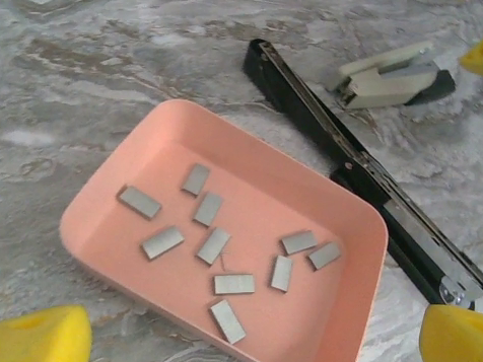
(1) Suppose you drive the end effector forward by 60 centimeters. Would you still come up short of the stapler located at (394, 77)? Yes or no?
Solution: no
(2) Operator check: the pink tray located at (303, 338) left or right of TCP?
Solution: right
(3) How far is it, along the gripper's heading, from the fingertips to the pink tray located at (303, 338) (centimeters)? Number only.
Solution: 12.1
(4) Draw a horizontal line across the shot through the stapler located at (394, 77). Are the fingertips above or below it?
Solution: below
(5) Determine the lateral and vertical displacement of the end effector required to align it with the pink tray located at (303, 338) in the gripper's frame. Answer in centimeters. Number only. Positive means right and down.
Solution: [3.3, 13.4]
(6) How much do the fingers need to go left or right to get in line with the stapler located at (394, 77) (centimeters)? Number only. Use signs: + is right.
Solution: 14.0
